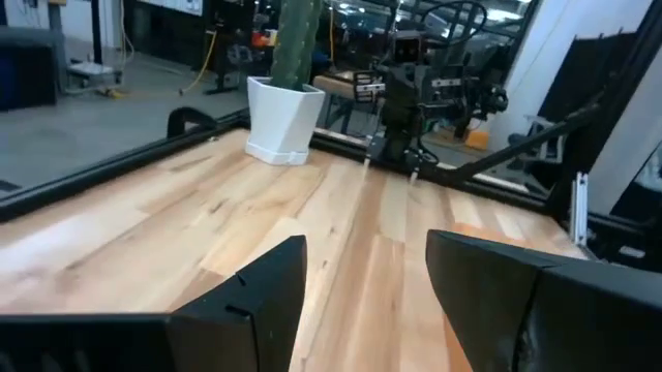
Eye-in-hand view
Input: nearer the camera? the surface at 572,339 or the cactus seen at 295,47
A. the cactus seen at 295,47 B. the surface at 572,339
Output: B. the surface at 572,339
Input: Which object has the greater depth, the surface at 638,76 or the surface at 520,274?
A. the surface at 638,76 B. the surface at 520,274
Output: A. the surface at 638,76
Input: In this image, which is closer: the surface at 237,124 or the surface at 338,184?
A. the surface at 237,124 B. the surface at 338,184
Output: B. the surface at 338,184
Input: Can you tell how far the surface at 409,186 is from the camera?
A. 2.197 meters B. 0.706 meters C. 1.245 meters D. 0.400 meters
Output: B. 0.706 meters
